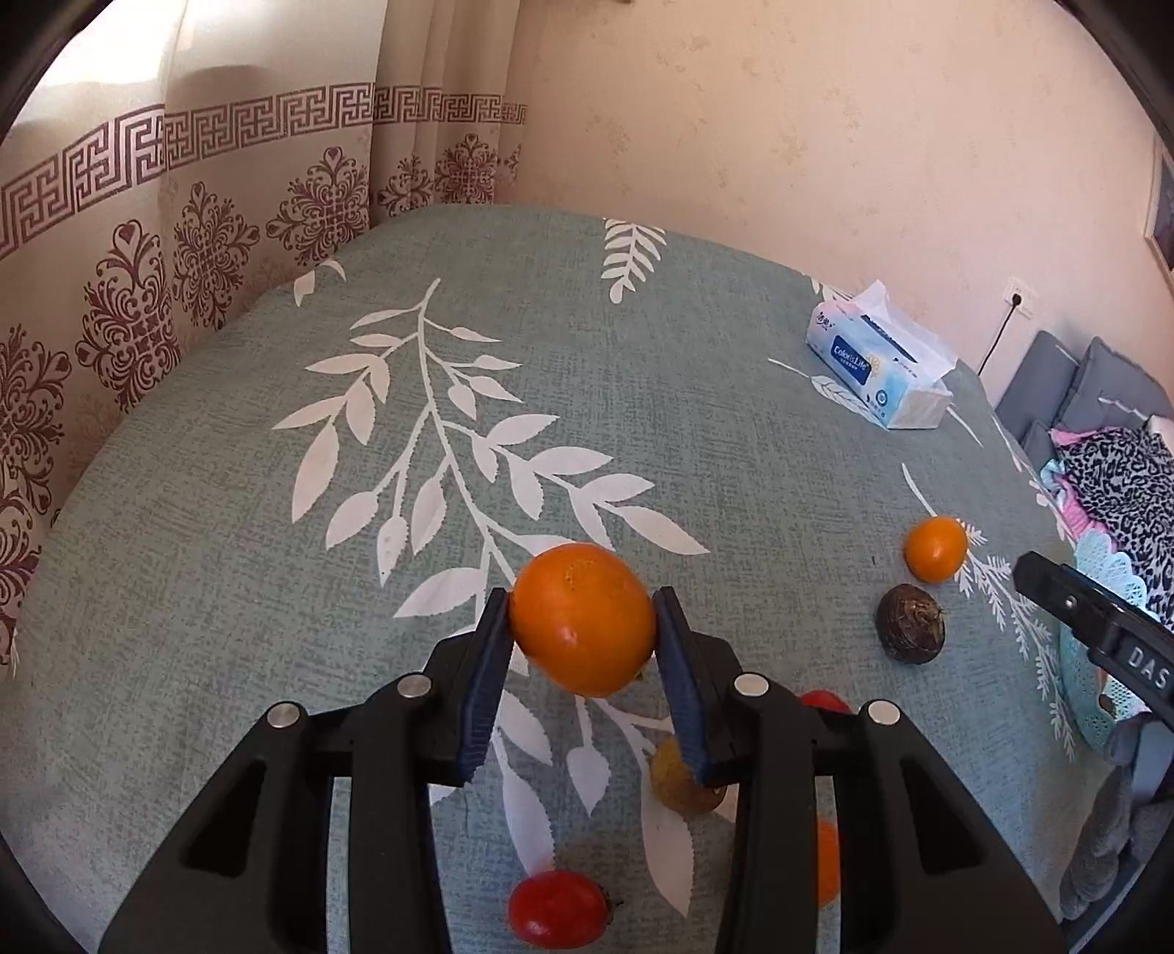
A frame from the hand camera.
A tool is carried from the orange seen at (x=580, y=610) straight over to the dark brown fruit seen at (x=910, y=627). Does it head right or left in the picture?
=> right
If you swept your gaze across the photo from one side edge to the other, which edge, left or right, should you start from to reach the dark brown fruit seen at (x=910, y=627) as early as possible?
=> right
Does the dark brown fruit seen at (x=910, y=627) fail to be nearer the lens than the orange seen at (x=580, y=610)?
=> yes
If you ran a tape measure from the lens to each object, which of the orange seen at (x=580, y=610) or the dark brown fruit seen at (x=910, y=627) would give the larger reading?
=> the dark brown fruit
